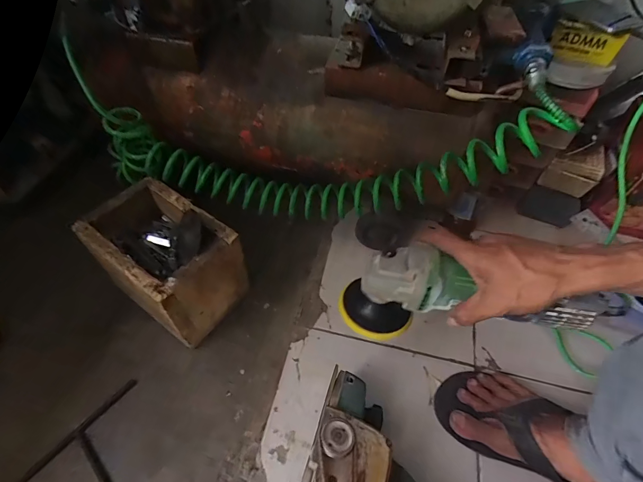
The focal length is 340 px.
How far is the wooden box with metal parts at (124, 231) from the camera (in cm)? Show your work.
Edge pixels: (109, 199), (232, 307)
True size ≈ 25.8 cm
Size in the image = √((232 - 109)² + (307 - 199)²) = 164 px
Depth = focal length × true size / size in the image = 340 × 25.8 / 164 = 53.5 cm
